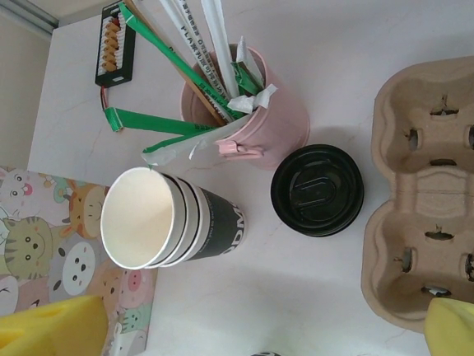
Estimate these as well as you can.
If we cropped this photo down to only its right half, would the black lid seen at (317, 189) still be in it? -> yes
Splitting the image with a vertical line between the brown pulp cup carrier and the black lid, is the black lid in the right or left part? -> left
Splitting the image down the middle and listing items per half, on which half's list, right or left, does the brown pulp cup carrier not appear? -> left
